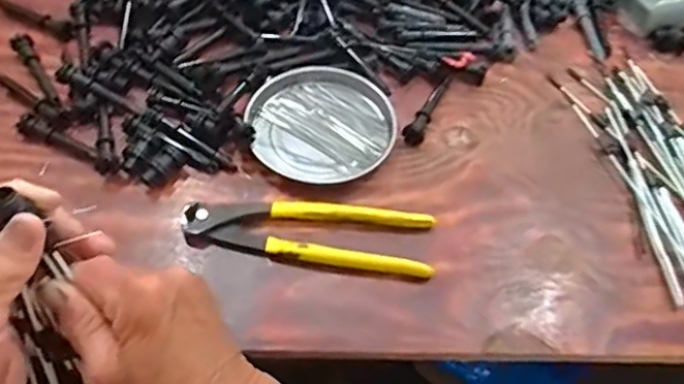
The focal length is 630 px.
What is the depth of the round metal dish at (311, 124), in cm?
59.0
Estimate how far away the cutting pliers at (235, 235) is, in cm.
52.4
